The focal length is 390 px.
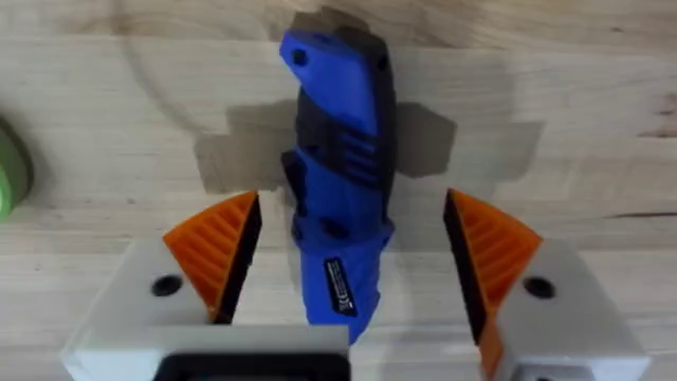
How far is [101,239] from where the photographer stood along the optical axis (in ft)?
0.79

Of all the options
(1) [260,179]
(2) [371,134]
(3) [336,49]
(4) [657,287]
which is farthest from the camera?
(4) [657,287]

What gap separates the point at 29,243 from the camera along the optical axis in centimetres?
23.8

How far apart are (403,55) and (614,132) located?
0.13m

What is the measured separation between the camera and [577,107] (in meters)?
0.20

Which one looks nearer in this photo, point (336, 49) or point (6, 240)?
point (336, 49)

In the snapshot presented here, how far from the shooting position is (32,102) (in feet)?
0.61

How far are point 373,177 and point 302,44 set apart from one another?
67mm

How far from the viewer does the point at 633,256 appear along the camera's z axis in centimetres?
28.1

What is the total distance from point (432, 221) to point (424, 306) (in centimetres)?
8.9

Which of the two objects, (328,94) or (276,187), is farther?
(276,187)

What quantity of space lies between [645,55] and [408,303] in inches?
8.36

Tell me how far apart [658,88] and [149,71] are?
25.5cm

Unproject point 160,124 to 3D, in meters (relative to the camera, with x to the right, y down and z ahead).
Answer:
(-0.093, -0.031, 0.196)

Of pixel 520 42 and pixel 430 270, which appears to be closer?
pixel 520 42

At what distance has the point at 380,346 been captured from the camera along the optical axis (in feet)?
1.09

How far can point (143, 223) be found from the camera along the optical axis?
23.4cm

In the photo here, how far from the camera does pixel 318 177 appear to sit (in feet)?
0.58

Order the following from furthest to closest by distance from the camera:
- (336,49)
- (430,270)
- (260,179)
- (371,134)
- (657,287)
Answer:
(657,287)
(430,270)
(260,179)
(371,134)
(336,49)

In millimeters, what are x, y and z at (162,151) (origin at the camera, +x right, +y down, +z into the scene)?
(-96, -17, 206)

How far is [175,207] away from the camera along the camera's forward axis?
228 mm

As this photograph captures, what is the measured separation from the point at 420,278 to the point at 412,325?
0.193 feet

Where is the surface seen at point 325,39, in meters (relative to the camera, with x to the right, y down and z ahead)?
(-0.007, -0.056, 0.150)
